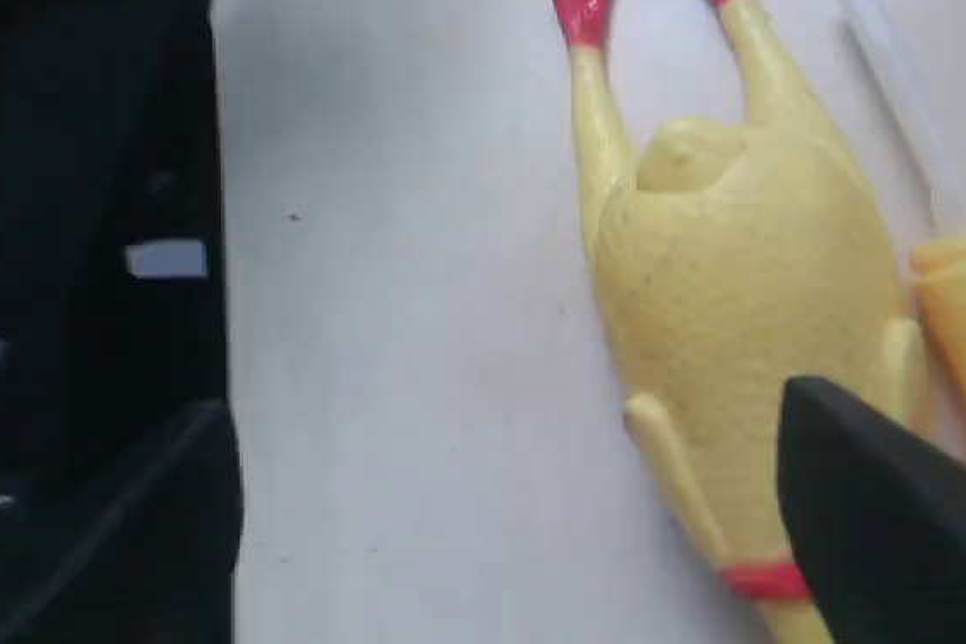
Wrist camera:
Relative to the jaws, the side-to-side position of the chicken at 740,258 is 62 millimetres to the right.
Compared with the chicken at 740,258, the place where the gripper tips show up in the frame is lower.
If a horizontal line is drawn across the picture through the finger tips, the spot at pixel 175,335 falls above it.
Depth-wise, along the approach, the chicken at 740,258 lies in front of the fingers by 103 millimetres.
